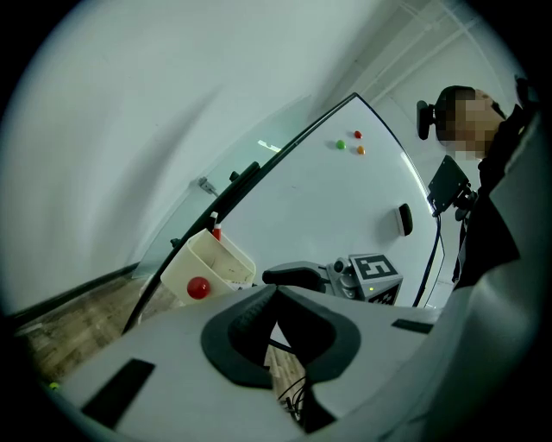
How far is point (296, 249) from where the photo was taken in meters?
0.292

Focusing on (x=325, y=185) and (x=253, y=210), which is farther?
(x=325, y=185)

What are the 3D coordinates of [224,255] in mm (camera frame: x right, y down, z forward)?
(-89, 62, 216)

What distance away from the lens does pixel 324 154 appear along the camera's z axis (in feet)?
1.030

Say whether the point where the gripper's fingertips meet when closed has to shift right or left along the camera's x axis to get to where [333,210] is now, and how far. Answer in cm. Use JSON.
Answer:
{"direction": "right", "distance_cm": 13.8}

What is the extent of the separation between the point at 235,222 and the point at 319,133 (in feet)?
1.071

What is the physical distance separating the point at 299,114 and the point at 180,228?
1469 millimetres

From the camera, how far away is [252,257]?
275mm

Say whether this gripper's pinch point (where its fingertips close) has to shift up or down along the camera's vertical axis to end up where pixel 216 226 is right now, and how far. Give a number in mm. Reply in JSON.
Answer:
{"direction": "up", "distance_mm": 42}

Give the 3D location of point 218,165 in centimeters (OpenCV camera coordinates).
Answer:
(-41.4, -39.8, 86.3)

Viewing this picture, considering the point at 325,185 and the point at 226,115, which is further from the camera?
the point at 226,115

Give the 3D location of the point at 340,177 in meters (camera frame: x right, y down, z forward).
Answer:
(0.174, -0.114, 0.319)

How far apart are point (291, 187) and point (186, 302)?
29.8 centimetres

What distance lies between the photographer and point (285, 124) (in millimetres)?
1033

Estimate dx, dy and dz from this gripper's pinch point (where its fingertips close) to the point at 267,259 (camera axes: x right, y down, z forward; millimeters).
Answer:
(-25, 34, 170)

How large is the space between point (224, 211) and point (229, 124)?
0.687m

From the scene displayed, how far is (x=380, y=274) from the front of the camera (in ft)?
0.446

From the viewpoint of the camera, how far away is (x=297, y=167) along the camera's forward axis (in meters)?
0.299

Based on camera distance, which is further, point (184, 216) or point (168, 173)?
point (184, 216)

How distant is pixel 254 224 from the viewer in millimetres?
278

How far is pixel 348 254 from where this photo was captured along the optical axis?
0.316m

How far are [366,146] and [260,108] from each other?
2.521 ft

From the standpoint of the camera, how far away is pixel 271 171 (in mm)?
287

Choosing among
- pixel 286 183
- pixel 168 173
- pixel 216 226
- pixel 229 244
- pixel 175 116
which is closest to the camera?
pixel 216 226

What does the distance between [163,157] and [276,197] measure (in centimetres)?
57.2

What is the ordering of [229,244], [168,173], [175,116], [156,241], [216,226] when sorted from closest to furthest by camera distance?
[216,226], [229,244], [175,116], [168,173], [156,241]

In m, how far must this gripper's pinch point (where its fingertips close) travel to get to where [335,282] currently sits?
0.106
